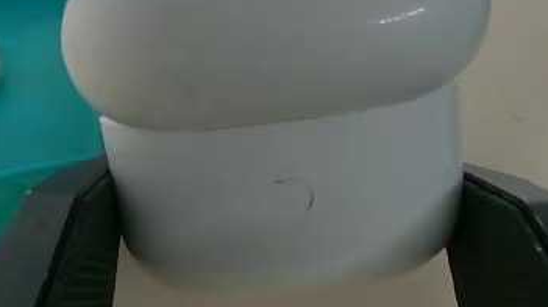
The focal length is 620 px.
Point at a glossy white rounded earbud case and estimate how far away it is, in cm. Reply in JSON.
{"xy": [267, 80], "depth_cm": 7.5}
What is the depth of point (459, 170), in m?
0.088
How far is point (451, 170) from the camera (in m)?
0.087
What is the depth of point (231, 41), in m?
0.074
